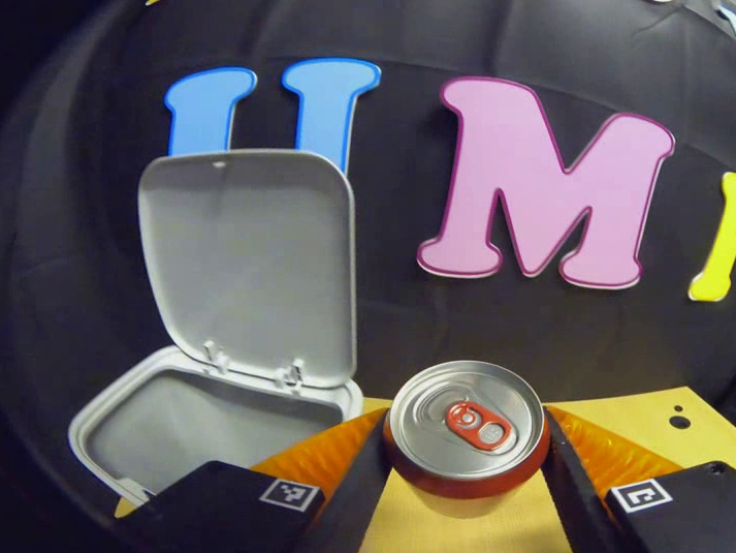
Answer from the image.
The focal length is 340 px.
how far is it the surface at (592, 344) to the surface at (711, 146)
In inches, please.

18.0 in

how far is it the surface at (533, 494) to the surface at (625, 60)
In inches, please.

29.7 in

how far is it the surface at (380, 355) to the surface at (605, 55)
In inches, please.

25.4 in

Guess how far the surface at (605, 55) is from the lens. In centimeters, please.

27.4 cm

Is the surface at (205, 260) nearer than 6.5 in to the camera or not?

no

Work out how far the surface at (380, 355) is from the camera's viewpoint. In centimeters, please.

54.2 cm

